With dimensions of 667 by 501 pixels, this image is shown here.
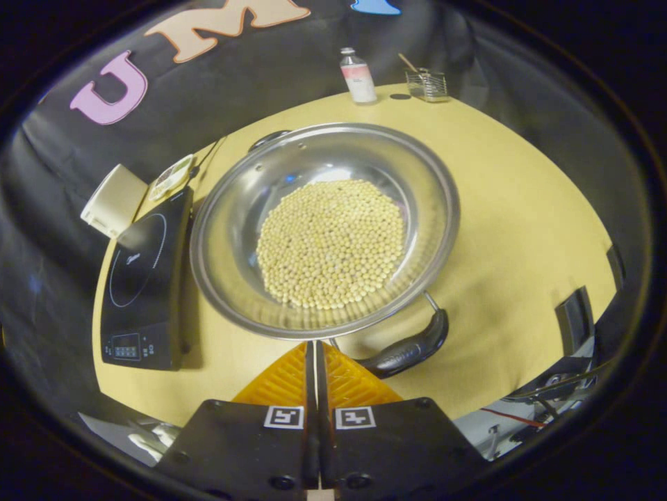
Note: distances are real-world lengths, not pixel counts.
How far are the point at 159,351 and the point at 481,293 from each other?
371 millimetres

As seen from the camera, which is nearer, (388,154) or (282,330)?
(282,330)

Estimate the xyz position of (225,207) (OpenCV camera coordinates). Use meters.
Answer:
(-0.138, -0.064, 0.259)

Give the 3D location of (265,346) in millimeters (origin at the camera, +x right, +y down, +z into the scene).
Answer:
(-74, 121, 217)

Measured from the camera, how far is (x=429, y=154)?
0.637ft

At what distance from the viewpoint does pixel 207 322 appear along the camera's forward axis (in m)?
0.247

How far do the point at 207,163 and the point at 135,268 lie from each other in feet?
1.192

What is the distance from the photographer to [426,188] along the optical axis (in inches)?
8.28

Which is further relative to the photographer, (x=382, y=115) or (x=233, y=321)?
(x=382, y=115)

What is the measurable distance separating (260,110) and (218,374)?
699mm

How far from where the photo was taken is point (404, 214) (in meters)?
0.243

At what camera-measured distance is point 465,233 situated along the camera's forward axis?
0.225m

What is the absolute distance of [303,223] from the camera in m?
0.275

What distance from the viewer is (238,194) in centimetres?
27.2

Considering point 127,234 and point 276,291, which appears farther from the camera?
point 127,234

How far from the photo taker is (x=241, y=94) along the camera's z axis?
0.426m
